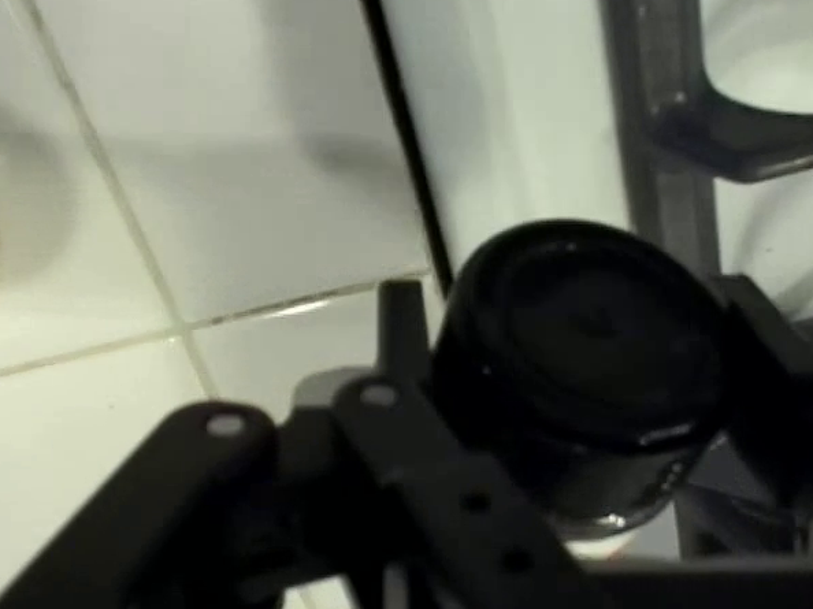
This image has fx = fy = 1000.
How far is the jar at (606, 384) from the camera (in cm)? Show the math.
Real span ≈ 4.5 cm
Endpoints: (474, 252), (691, 469)
Span in the image = √((691 − 474)² + (469 − 252)²) = 307 px
Depth = focal length × real span ÷ span in the image = 1000 × 4.5 ÷ 307 = 14.7 cm
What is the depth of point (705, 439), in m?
0.143
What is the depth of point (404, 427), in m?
0.116
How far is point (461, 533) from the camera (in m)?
0.091
